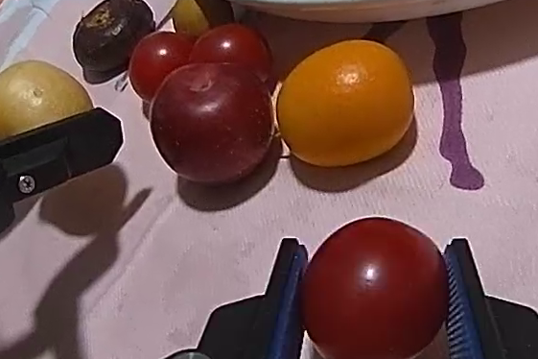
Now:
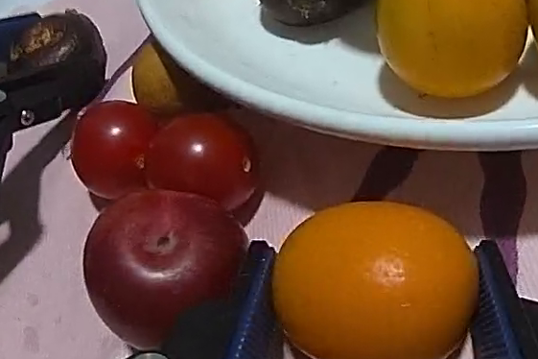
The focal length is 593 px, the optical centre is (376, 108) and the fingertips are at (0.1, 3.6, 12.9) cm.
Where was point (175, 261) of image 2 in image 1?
[213, 97]
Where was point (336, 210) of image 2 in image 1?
[322, 50]
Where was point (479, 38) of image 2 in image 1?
out of view
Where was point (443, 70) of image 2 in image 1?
out of view
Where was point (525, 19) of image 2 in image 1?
out of view
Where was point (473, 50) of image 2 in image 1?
out of view
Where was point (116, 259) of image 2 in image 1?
[171, 97]
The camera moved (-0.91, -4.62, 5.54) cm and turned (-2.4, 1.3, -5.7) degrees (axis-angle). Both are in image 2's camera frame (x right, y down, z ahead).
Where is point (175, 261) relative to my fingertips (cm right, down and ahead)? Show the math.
In image 1: (213, 97)
Lens distortion: significant, but it mostly cancels in the depth
Without the rotation = (213, 97) rotated by (2.4, -1.3, 5.7) degrees = (201, 55)
Parallax in y = 55 − 261 = -206 px
Pixels from centre = 55 − 108 = -53 px
Depth = (focal length × move down − pixels from centre × move ahead) / parallax = (593 × (-4.62) − (-53) × 5.54) / (-206) = (-2739.66 − (-293.62)) / (-206) = -2446.04 / (-206) = 11.9 cm
Right of the camera ≈ -4.3 cm
Down from the camera ≈ 3.3 cm
Offset = (right, down, depth) − fingertips = (-4.3, 3.3, 11.9) − (0.1, 3.6, 12.9) = (-4.4, -0.3, -1.0) cm
Would closing now pinch that exact spot? maybe
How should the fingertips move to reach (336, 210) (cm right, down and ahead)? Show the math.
In image 1: (322, 50)
Lens distortion: small
Without the rotation = (322, 50) rotated by (2.4, -1.3, 5.7) degrees = (315, 19)
Parallax in y = 19 − 210 = -191 px
Pixels from centre = 19 − 108 = -89 px
Depth = (focal length × move down − pixels from centre × move ahead) / parallax = (593 × (-4.62) − (-89) × 5.54) / (-191) = (-2739.66 − (-493.06)) / (-191) = -2246.6 / (-191) = 11.8 cm
Right of the camera = (x − centre x) × depth / focal length = (336 − 376) × 11.8 / 593 = -0.8 cm
Down from the camera = (y − centre y) × depth / focal length = (210 − 108) × 11.8 / 593 = 2.0 cm
Offset = (right, down, depth) − fingertips = (-0.8, 2.0, 11.8) − (0.1, 3.6, 12.9) = (-0.9, -1.6, -1.1) cm
Would closing now pinch that exact spot? no
